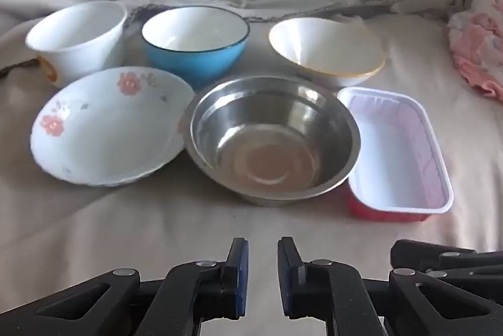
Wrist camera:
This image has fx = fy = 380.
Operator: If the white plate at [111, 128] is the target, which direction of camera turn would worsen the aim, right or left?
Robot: Right.
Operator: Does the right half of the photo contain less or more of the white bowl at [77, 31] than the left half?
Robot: Less.
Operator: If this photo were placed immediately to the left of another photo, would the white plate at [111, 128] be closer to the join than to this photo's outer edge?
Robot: No.
